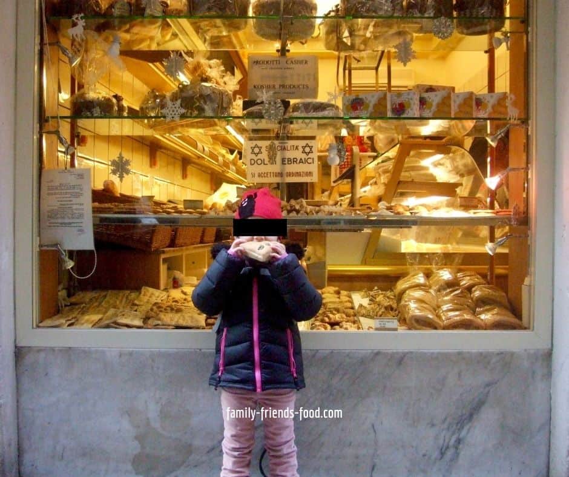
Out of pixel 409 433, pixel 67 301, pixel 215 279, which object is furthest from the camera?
pixel 67 301

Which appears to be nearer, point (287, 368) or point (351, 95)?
point (287, 368)

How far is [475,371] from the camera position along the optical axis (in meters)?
1.85

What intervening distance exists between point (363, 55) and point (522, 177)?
1.05m

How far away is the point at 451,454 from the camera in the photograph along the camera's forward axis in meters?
1.85

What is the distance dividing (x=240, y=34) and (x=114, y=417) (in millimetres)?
1963

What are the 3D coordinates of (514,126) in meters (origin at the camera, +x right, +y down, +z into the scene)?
(1.06, -0.52, 1.99)

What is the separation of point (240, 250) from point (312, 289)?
279mm

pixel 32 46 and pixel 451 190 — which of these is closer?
pixel 32 46

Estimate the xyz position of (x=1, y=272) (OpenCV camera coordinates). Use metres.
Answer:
(-1.18, 0.14, 1.80)

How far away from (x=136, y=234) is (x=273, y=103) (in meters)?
0.96

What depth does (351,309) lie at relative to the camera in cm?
216

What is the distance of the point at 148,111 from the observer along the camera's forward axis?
2.09m

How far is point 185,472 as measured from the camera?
1.87 metres

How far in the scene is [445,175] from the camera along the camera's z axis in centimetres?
248

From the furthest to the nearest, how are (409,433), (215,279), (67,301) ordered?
(67,301)
(409,433)
(215,279)

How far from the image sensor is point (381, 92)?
207 cm

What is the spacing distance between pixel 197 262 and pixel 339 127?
1.03 meters

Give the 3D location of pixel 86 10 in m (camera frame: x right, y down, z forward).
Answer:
(-0.94, -1.08, 2.04)

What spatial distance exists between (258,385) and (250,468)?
2.14 ft

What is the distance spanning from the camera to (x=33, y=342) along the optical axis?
188 centimetres

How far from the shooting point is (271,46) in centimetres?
225

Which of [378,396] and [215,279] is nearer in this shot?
[215,279]
